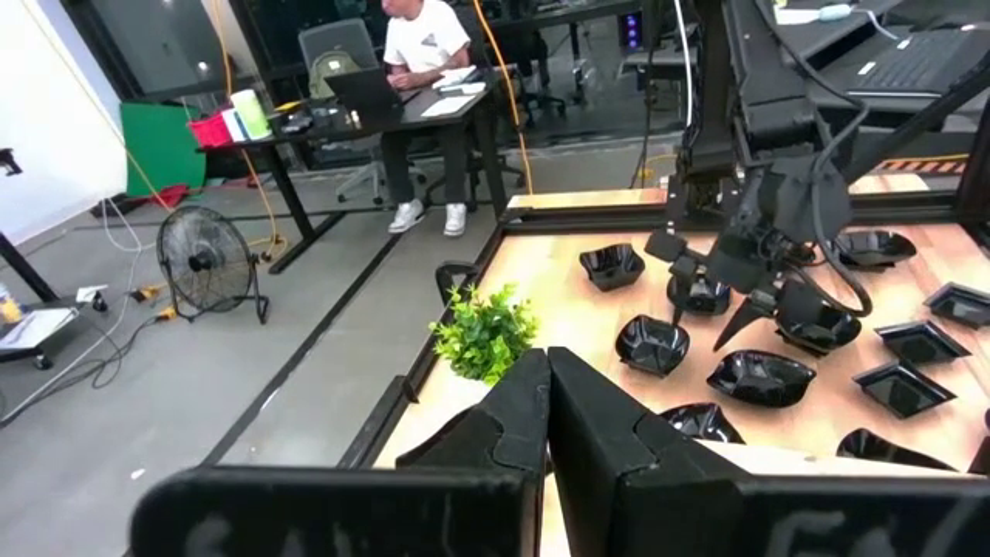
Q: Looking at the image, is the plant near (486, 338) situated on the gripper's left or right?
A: My answer: left.
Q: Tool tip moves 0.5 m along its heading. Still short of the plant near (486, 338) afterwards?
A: no
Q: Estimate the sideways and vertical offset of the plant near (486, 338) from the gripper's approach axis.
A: It's 0.026 m left and 0.186 m down.
